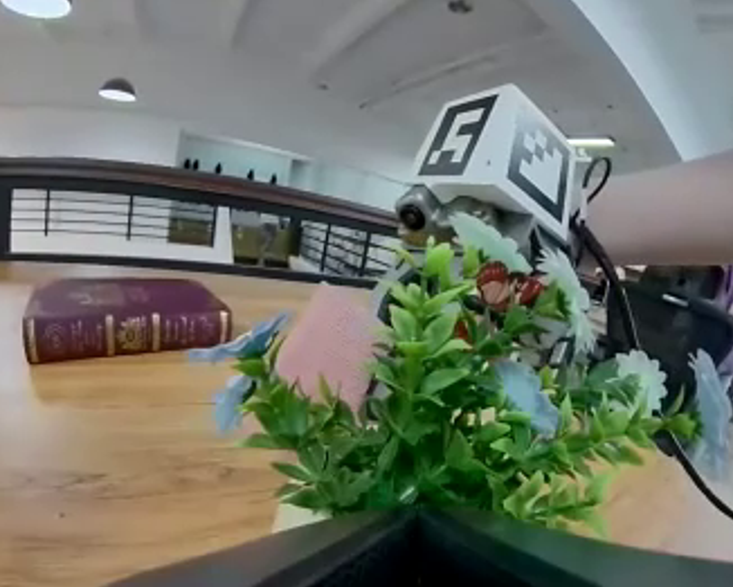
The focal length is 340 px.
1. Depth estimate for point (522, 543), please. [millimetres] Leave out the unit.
62
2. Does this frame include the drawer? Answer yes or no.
No
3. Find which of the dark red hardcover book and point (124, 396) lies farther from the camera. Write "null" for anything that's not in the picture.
dark red hardcover book
